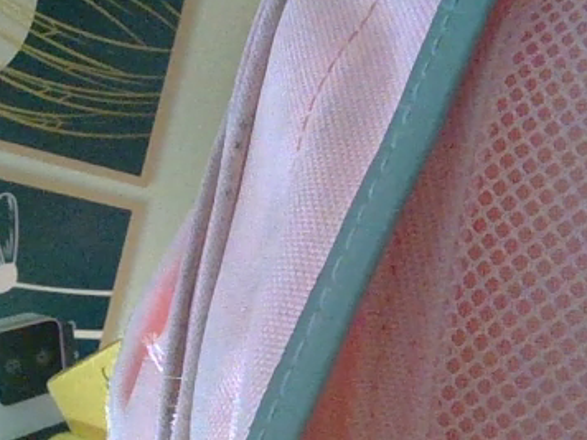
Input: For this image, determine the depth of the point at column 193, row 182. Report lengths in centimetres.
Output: 82.3 centimetres, roughly.
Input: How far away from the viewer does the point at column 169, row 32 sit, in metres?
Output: About 0.793 metres from the camera.
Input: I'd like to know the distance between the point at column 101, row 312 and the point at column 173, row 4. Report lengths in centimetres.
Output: Best guess: 38.2 centimetres.
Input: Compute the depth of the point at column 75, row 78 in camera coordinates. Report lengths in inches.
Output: Somewhere near 29.5 inches.
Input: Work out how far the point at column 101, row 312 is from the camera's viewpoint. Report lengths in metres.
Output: Roughly 0.792 metres.
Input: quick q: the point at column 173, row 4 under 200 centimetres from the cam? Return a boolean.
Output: true
